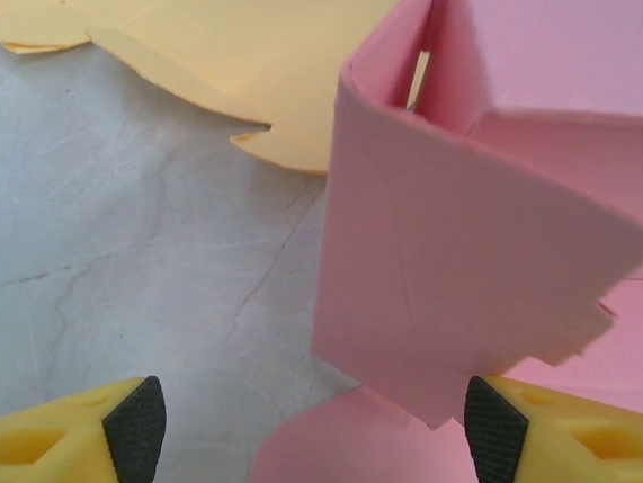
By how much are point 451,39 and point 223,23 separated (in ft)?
0.56

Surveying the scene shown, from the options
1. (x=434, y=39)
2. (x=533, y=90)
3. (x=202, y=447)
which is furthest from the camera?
(x=202, y=447)

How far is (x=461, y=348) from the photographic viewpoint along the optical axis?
91mm

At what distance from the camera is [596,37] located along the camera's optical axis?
0.07 metres

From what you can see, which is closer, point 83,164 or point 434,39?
point 434,39

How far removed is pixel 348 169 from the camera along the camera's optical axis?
0.233 feet

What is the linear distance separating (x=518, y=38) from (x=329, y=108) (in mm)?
126

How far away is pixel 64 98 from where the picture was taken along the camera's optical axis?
192mm

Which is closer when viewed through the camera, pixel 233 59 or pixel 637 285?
pixel 637 285

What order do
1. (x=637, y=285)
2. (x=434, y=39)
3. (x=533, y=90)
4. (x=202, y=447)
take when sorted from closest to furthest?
1. (x=533, y=90)
2. (x=434, y=39)
3. (x=202, y=447)
4. (x=637, y=285)

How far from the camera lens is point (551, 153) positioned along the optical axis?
0.238 ft

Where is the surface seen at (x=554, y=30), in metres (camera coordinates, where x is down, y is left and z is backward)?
(-0.034, -0.038, -0.072)

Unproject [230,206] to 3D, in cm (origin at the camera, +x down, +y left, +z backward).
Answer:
(-1.4, 3.5, -17.0)

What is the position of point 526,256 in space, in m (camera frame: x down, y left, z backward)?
(0.002, -0.030, -0.065)

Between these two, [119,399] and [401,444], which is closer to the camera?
[119,399]

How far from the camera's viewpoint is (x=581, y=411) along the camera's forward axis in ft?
0.24

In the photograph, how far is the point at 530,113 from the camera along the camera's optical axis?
0.06 metres

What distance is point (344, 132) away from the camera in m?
0.07

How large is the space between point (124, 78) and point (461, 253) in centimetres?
18.8

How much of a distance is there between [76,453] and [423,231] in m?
0.06

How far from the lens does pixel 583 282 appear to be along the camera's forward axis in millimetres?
64

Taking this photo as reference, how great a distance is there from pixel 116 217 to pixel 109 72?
81 millimetres

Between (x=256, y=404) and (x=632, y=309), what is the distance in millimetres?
133
